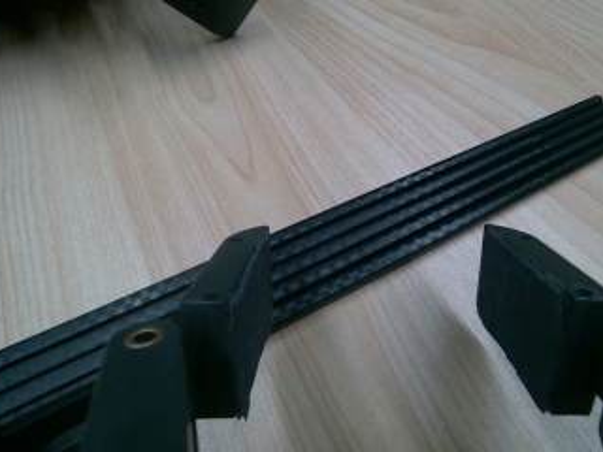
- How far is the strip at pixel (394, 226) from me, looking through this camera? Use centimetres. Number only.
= 12.5
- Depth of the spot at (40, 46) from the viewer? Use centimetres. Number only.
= 21.2
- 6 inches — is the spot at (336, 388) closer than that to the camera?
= yes
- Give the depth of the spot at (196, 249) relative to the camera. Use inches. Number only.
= 5.2
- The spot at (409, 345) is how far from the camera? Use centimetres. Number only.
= 10.8
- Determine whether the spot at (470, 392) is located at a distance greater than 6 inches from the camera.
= no
